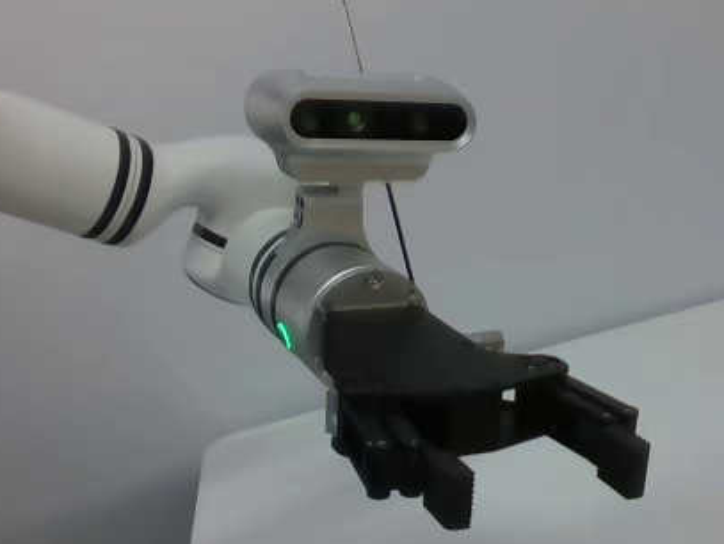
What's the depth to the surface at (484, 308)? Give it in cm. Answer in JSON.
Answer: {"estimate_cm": 90.2}
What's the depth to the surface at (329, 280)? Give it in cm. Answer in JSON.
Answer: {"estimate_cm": 46.6}
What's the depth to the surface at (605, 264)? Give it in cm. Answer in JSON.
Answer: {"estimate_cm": 90.0}
